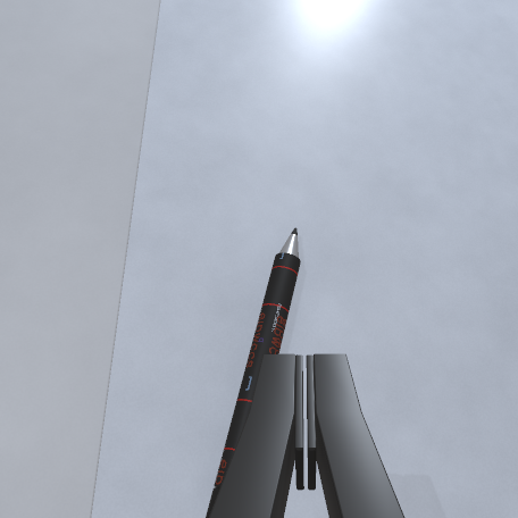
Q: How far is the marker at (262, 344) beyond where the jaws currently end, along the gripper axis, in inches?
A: 2.6 in.
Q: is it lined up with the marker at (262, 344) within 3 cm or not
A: No.
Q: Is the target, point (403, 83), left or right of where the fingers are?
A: Right.
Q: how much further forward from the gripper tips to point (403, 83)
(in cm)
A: 23.7 cm.
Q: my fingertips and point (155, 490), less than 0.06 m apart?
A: No.
